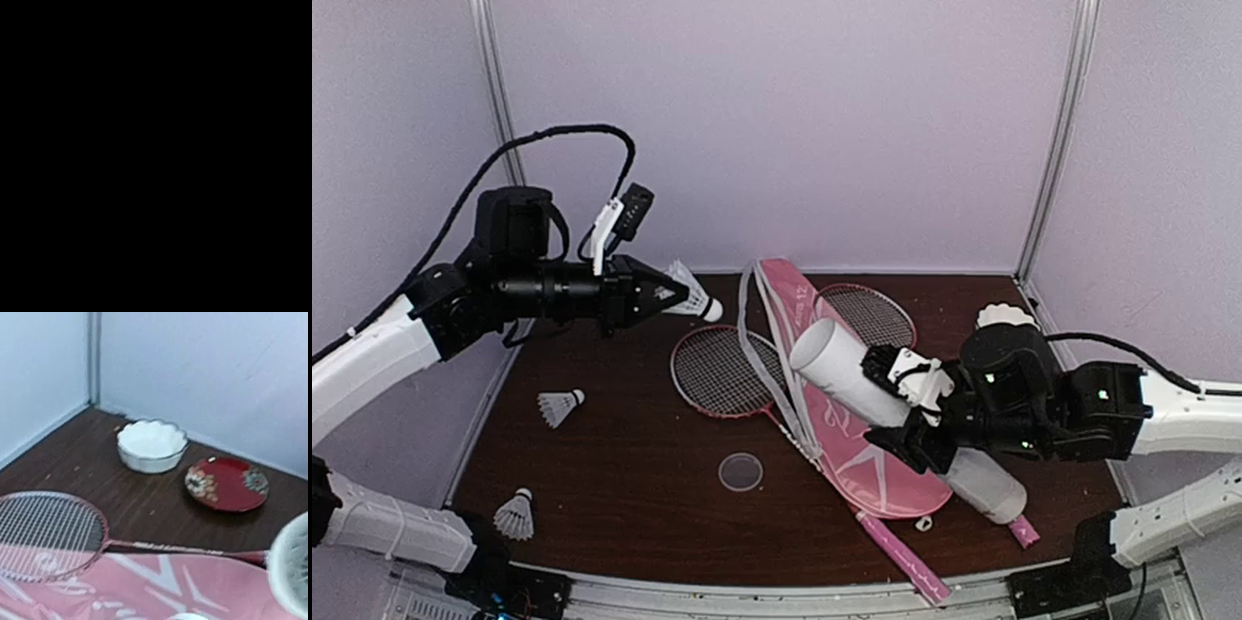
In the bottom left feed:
Would a ruler show the white scalloped bowl at (151, 443) as wider than 7 centimeters?
Yes

How far apart are the red patterned dish at (226, 482) and the white scalloped bowl at (151, 443) in real space, point to point?
Straight line: 17.5 centimeters.

